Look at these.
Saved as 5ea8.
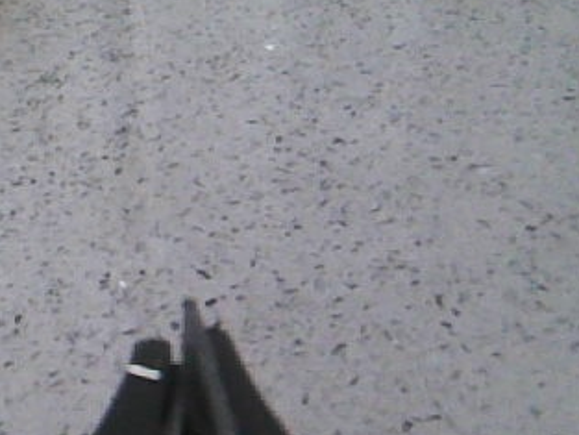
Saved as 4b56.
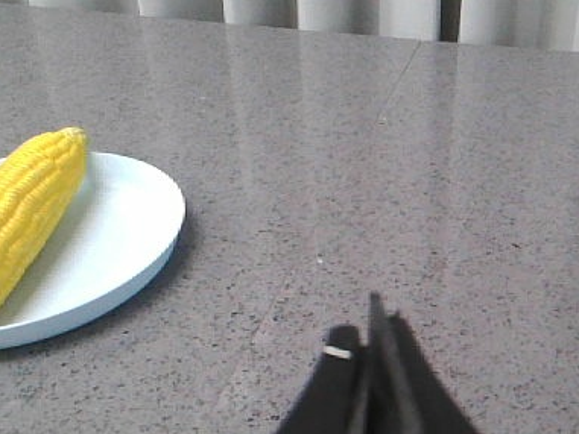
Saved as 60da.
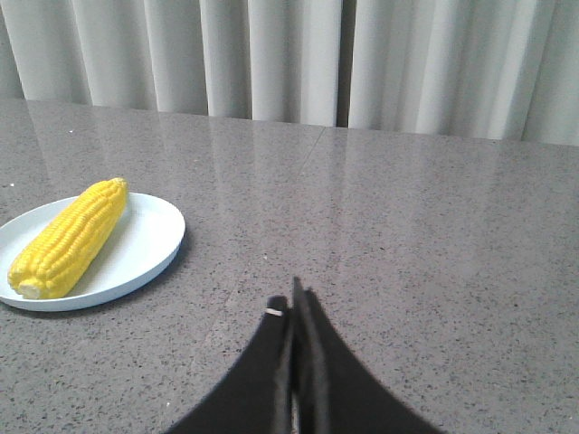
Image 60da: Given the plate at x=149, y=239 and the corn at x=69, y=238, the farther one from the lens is the plate.
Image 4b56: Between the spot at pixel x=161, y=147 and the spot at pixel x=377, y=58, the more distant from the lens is the spot at pixel x=377, y=58.
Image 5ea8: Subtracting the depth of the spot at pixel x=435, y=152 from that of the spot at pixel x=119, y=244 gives -32 millimetres.
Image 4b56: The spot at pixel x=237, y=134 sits 591 millimetres from the camera.
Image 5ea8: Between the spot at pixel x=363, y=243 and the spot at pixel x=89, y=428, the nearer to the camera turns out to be the spot at pixel x=89, y=428.
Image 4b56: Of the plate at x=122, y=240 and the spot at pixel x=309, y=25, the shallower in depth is the plate at x=122, y=240.
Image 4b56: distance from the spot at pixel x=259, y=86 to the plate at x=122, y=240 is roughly 261 millimetres
